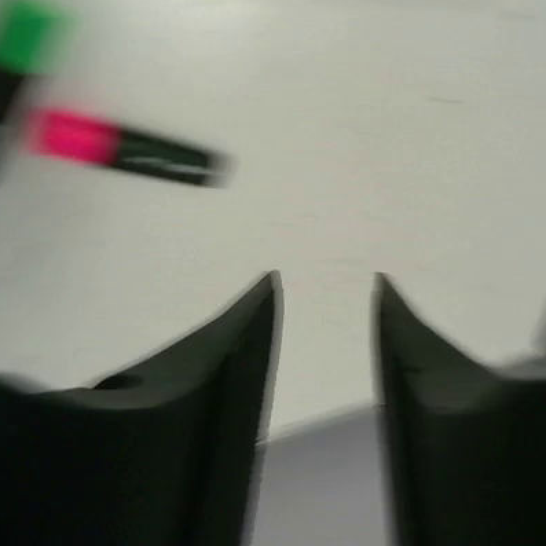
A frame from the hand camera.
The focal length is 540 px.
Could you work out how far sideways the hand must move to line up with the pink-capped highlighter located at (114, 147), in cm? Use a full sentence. To be in line with the pink-capped highlighter located at (114, 147), the fingertips should slide 13.2 centimeters to the left.
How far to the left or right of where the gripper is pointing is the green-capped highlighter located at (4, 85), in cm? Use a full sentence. The sideways correction needed to align the end effector with the green-capped highlighter located at (4, 85) is 17.7 centimeters to the left.
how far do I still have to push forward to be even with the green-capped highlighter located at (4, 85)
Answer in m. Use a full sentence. The green-capped highlighter located at (4, 85) lies ahead of the gripper tips, along the gripper axis, by 0.152 meters.
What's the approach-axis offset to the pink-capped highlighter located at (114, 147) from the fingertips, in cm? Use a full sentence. The pink-capped highlighter located at (114, 147) lies ahead of the gripper tips, along the gripper axis, by 15.2 centimeters.
